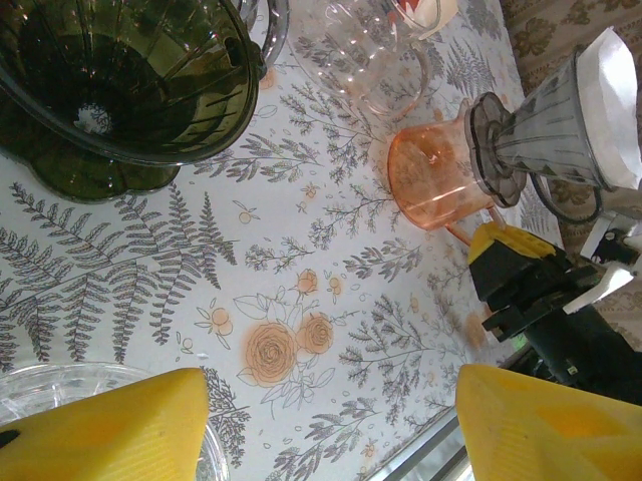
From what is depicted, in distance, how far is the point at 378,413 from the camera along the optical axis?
0.309 metres

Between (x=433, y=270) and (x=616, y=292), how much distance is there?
0.484 metres

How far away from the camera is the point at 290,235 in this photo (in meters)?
0.284

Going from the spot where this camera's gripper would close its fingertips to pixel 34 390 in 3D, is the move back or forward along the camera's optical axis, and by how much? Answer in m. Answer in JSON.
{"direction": "forward", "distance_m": 0.077}

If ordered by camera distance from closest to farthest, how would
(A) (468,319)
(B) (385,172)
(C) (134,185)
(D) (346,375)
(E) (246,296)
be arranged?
1. (C) (134,185)
2. (E) (246,296)
3. (D) (346,375)
4. (B) (385,172)
5. (A) (468,319)

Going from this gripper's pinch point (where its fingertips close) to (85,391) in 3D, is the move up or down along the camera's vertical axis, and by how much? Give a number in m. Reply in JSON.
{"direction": "down", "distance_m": 0.037}

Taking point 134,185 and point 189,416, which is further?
point 134,185

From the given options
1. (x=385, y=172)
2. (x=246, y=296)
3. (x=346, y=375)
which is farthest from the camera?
(x=385, y=172)

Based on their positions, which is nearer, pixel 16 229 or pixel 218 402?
pixel 16 229

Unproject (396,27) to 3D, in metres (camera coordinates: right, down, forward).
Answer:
(0.081, -0.240, 0.435)

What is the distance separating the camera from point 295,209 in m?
0.292

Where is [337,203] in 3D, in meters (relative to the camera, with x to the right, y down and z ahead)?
(0.011, -0.031, 0.322)

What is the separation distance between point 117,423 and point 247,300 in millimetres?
185

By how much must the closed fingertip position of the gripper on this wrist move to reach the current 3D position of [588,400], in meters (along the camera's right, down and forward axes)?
(0.046, -0.005, -0.024)

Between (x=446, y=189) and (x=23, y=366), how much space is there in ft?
1.041

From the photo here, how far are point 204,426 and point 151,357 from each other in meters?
0.132

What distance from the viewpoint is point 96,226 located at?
202 millimetres

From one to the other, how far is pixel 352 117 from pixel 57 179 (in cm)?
24.4

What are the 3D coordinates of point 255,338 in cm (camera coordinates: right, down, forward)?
(-4.4, 6.2, 25.0)

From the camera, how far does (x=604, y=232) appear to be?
0.895ft

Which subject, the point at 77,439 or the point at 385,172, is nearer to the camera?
the point at 77,439

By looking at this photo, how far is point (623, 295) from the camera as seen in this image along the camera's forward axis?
0.661 m

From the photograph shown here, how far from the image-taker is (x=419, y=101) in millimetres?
437

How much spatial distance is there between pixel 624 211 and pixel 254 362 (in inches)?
10.92

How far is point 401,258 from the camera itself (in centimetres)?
36.3

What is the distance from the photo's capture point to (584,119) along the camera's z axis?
24.6cm

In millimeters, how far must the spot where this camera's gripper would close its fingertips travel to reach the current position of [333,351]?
202
